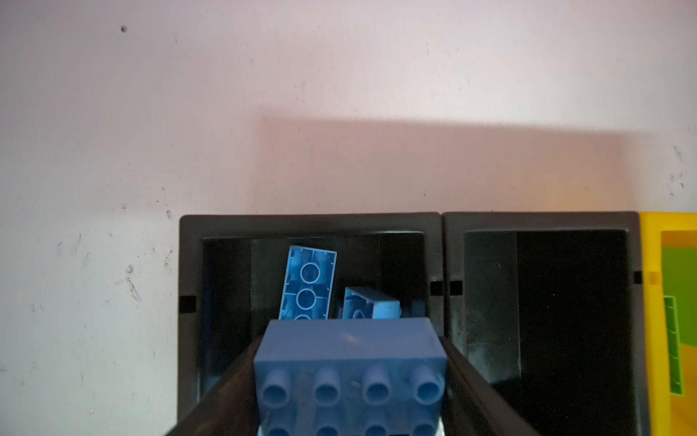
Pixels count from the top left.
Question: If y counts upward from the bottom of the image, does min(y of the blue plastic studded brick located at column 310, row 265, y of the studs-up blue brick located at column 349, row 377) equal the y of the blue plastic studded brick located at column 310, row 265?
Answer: No

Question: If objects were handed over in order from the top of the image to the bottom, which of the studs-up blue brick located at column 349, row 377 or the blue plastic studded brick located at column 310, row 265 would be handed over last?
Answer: The studs-up blue brick

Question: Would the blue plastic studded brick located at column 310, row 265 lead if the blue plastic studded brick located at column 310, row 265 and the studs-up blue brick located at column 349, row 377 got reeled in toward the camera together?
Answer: No

